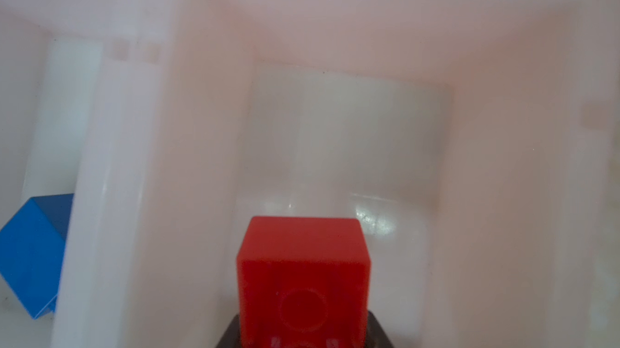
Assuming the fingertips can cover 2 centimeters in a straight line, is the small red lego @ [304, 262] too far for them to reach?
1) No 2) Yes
2)
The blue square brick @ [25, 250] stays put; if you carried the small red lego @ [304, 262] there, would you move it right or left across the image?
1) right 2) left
2)
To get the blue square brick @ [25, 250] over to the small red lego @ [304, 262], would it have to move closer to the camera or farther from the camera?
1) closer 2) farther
1)
